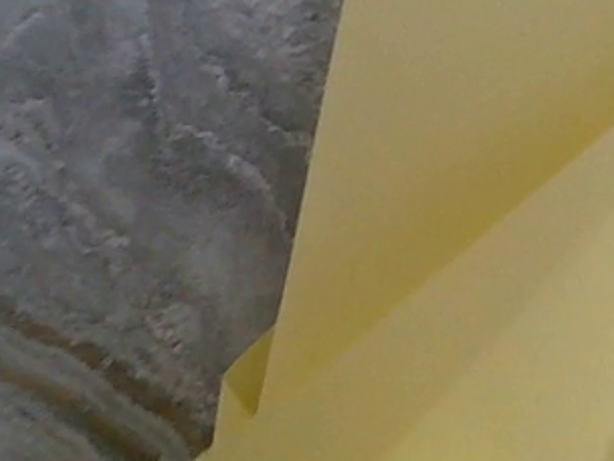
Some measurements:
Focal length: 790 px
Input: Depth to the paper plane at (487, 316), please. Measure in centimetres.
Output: 10.0cm
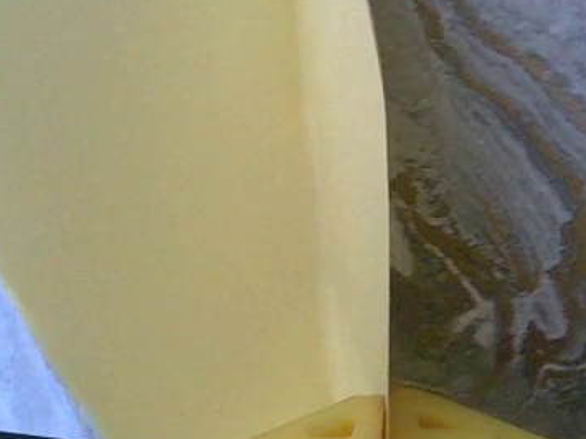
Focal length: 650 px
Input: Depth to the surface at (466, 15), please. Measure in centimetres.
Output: 8.8cm
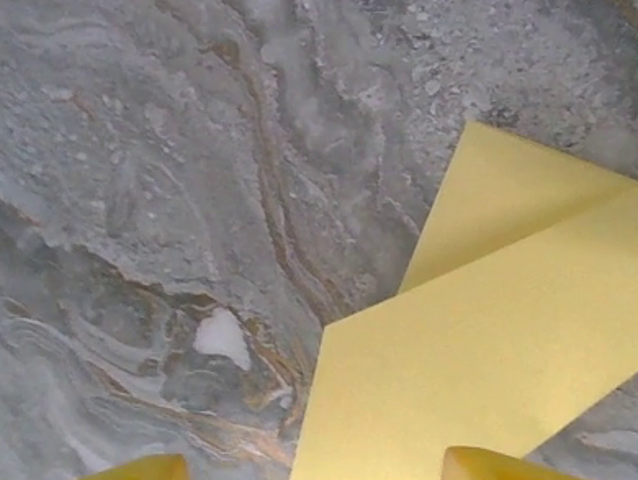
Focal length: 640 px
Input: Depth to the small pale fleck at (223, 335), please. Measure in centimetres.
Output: 20.9cm
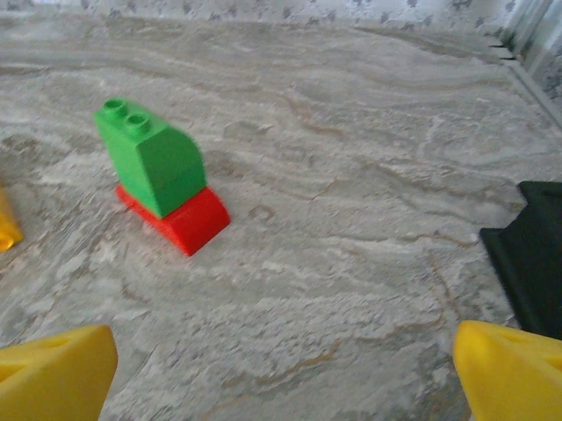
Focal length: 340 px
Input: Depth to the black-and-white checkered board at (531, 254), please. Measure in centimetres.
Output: 16.4cm
